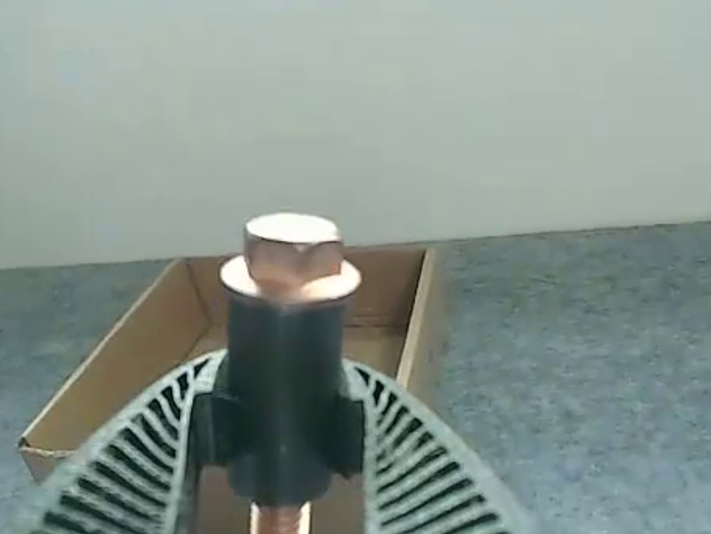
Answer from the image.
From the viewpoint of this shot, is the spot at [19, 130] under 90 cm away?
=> yes
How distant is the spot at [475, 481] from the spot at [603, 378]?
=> 26.1 cm
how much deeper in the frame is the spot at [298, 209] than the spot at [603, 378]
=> 15.7 cm
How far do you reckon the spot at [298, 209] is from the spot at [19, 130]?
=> 21.3 cm
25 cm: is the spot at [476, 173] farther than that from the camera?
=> yes
